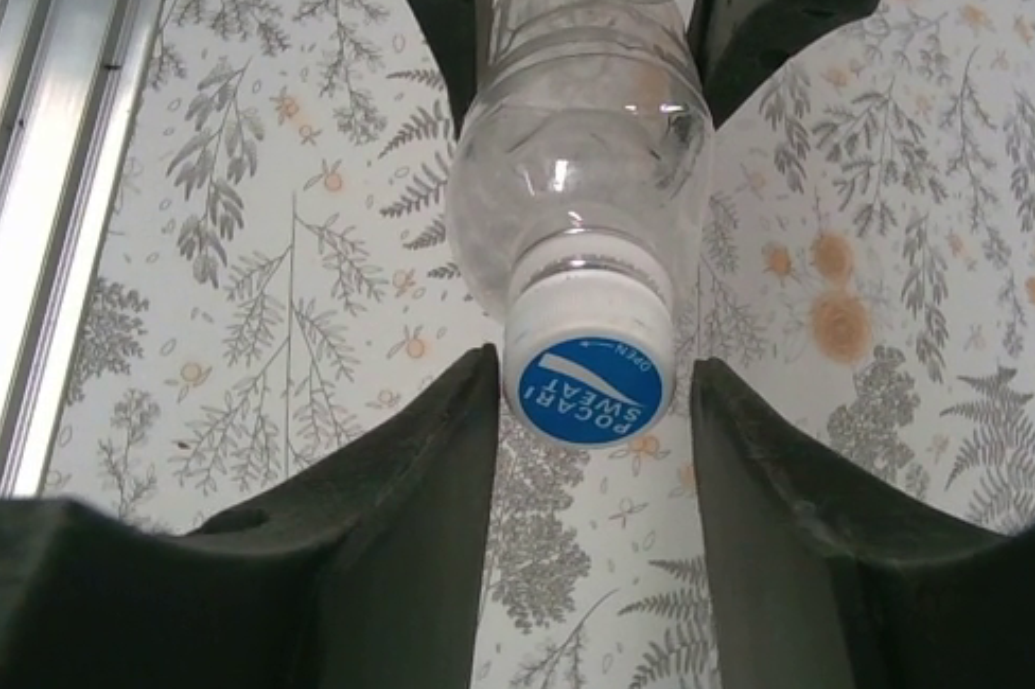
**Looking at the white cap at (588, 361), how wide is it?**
about 28 millimeters

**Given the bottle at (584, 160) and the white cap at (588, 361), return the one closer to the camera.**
the white cap

